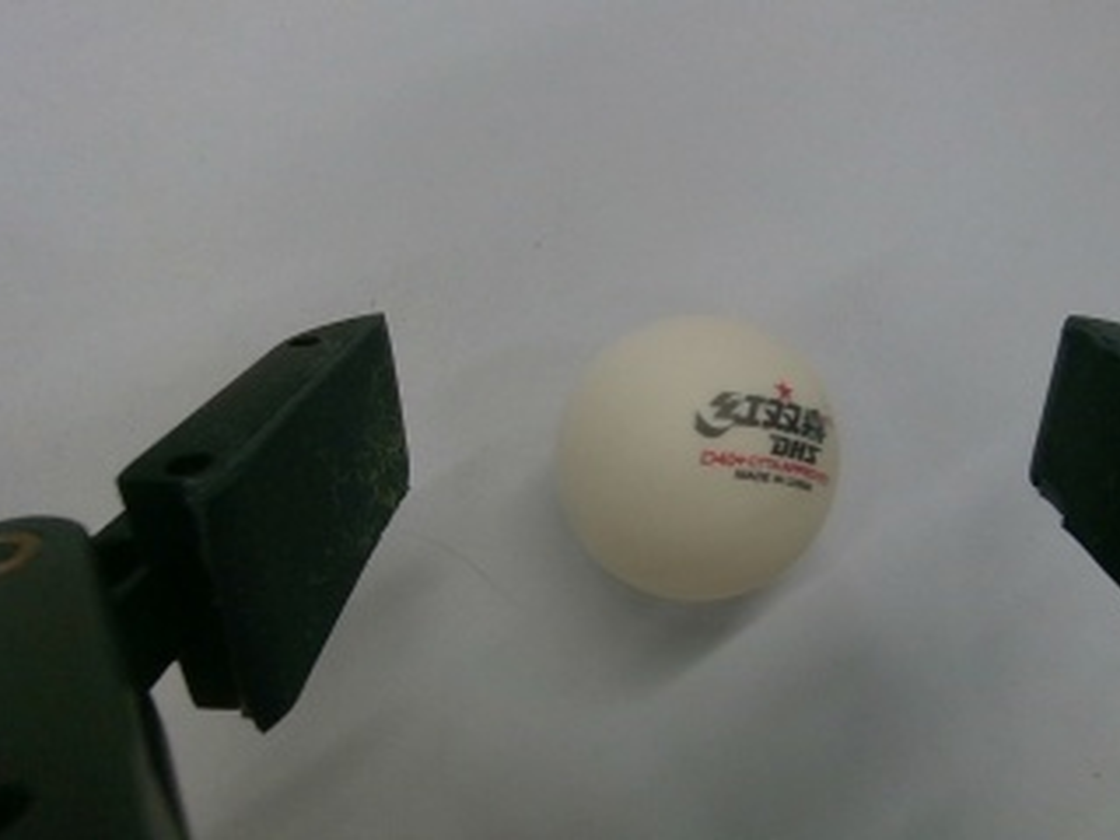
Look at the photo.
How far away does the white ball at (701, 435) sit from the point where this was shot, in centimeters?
8.7 cm
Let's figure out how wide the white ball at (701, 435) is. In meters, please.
0.035 m
